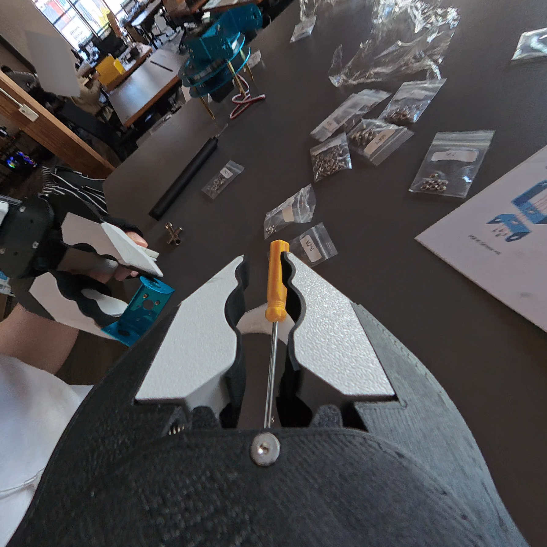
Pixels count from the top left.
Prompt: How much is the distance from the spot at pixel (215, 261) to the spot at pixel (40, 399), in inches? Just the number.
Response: 8.1

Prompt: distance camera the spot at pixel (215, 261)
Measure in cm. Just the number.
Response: 27.6

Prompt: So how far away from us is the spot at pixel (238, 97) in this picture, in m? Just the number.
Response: 0.419

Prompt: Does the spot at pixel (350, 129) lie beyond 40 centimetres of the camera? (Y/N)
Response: N

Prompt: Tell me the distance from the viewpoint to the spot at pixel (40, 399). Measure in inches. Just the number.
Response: 8.7

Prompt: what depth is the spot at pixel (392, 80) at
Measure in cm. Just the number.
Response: 28.6

